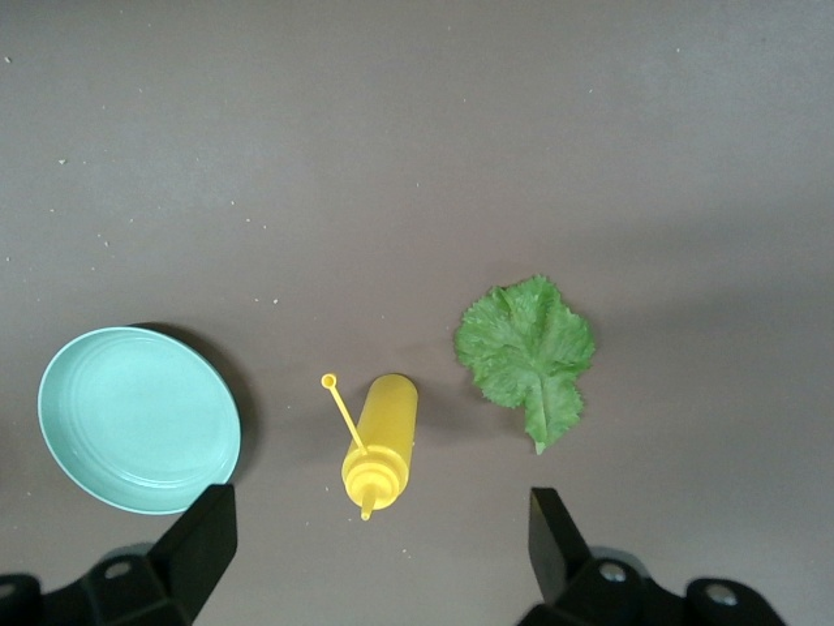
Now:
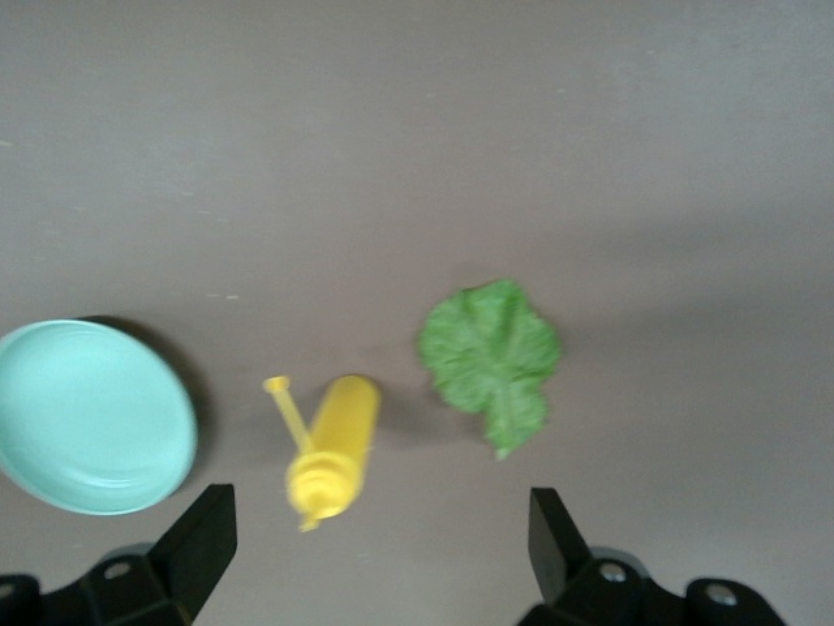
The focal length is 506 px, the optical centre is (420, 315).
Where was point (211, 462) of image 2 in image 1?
[258, 461]
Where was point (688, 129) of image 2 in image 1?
[717, 124]
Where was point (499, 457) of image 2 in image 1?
[538, 451]
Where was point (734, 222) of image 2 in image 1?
[766, 213]
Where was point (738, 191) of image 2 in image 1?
[769, 182]
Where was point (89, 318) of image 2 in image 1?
[140, 325]
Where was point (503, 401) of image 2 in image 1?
[541, 395]
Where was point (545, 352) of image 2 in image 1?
[580, 347]
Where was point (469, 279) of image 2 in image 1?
[505, 277]
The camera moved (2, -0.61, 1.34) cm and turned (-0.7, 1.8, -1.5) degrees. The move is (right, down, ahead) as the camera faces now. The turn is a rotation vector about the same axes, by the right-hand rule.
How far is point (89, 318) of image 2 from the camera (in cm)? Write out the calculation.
Match in image 1: (140, 325)
Lens distortion: small
With the camera's turn undone = (140, 325) rotated by (0.7, -1.8, 1.5) degrees = (119, 311)
Disparity in x = 119 - 89 = 30 px
Pixels from centre = 119 - 420 = -301 px
Depth = (focal length · move right - pixels from centre · move ahead) / disparity = (506 · 2 - (-301) · 1.34) / 30 = (1012 - (-403.34)) / 30 = 1415.34 / 30 = 47.2 cm
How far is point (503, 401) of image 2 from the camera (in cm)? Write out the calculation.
Match in image 1: (541, 395)
Lens distortion: small
With the camera's turn undone = (541, 395) rotated by (0.7, -1.8, 1.5) degrees = (522, 391)
Disparity in x = 522 - 503 = 19 px
Pixels from centre = 522 - 420 = 102 px
Depth = (focal length · move right - pixels from centre · move ahead) / disparity = (506 · 2 - 102 · 1.34) / 19 = (1012 - 136.68) / 19 = 875.32 / 19 = 46.1 cm
